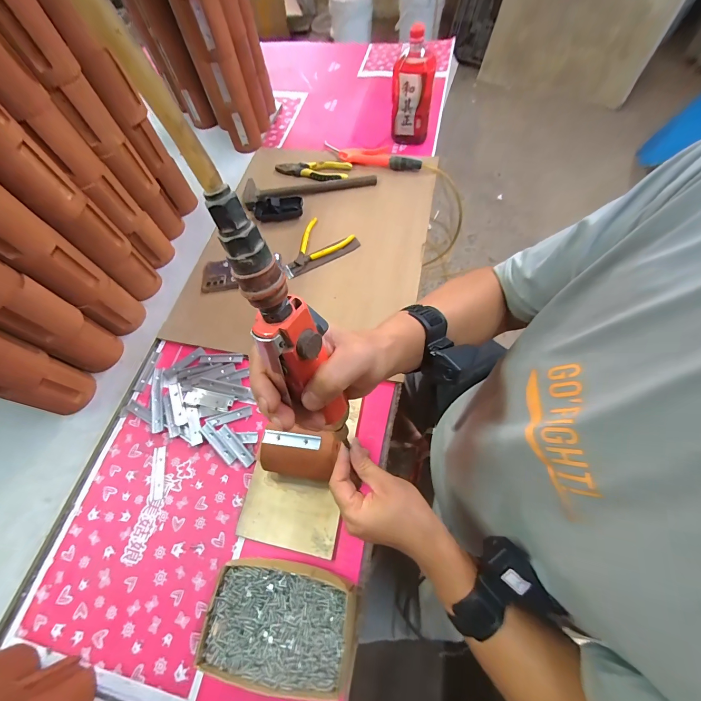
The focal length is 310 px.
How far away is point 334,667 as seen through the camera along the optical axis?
347 mm

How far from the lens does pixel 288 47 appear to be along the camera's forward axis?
919 mm

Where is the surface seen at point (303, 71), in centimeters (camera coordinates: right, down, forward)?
(-14.3, -84.6, 94.4)

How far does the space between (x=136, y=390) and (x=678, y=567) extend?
68.6cm

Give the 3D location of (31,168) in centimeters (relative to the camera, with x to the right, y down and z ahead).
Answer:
(-42.3, -24.2, 41.2)

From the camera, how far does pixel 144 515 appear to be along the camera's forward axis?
1.545ft

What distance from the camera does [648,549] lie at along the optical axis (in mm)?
197

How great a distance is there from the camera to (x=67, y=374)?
0.504m

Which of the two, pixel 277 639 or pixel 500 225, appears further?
pixel 500 225

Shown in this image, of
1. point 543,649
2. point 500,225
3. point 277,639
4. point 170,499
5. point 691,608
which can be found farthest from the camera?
point 500,225

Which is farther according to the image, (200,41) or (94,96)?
(200,41)

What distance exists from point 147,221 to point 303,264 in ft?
1.014

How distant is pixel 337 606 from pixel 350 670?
0.063 m

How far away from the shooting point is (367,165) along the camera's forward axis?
2.423ft

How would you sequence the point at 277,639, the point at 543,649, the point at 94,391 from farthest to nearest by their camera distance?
the point at 94,391 → the point at 277,639 → the point at 543,649

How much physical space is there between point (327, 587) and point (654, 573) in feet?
1.071

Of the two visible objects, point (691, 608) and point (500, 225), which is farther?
point (500, 225)

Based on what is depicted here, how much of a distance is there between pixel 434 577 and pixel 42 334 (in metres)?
0.610

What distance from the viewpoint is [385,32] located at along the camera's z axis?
1861 millimetres

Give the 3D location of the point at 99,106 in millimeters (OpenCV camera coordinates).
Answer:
(-397, -387, 492)

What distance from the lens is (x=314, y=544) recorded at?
0.434 meters

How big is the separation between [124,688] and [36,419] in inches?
16.48

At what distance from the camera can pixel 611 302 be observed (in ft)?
0.823
